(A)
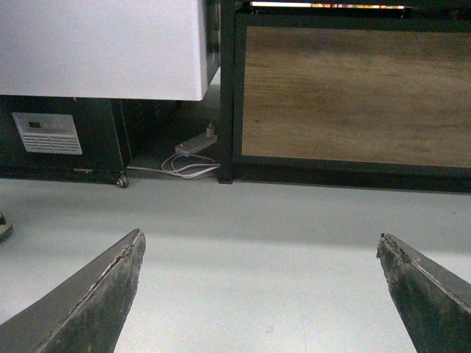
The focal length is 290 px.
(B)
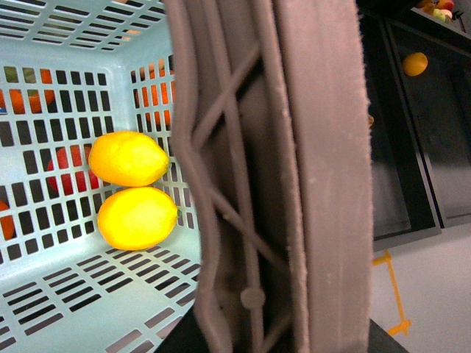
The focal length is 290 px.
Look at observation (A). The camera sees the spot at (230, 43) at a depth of 82.0cm.
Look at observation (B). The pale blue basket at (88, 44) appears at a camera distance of 27.6cm.
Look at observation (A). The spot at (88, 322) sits 6.9cm from the camera.
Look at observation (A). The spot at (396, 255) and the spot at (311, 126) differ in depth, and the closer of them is the spot at (396, 255).
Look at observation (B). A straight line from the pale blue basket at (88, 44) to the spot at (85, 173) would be 12.5cm long.
